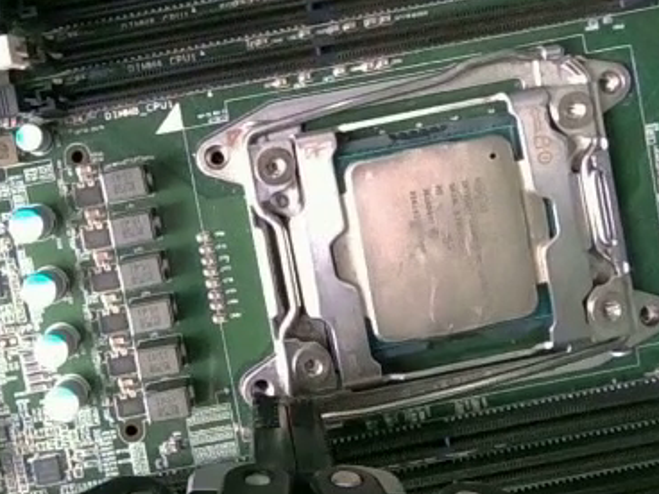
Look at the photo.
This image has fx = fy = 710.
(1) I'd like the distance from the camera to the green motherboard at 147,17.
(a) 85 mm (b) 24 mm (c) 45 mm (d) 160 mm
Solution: d
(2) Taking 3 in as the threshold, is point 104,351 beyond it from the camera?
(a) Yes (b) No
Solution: a
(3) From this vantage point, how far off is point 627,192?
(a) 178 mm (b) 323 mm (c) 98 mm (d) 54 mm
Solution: a
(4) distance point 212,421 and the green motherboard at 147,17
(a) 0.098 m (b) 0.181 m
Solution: a
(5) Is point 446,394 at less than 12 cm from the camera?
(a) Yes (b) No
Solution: b
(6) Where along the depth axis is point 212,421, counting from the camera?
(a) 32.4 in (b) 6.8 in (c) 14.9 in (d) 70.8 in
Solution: b
